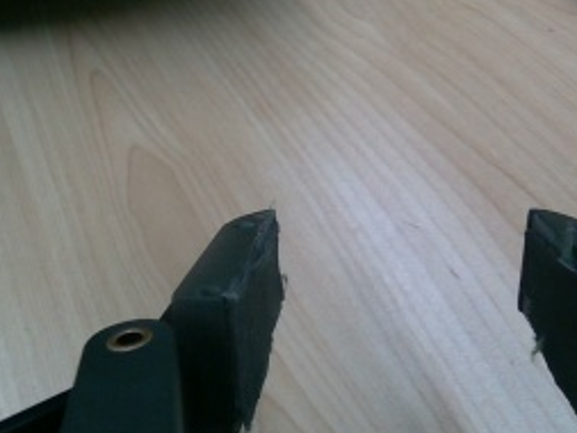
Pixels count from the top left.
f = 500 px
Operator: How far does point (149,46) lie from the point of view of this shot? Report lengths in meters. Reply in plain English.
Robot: The camera is 0.270 m from point (149,46).
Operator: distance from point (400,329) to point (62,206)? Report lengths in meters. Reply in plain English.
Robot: ~0.152 m
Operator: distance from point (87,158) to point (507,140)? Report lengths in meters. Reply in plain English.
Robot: Roughly 0.186 m.
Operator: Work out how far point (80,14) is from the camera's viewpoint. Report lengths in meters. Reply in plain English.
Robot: It's roughly 0.293 m from the lens.
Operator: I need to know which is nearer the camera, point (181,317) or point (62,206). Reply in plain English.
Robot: Should be point (181,317).
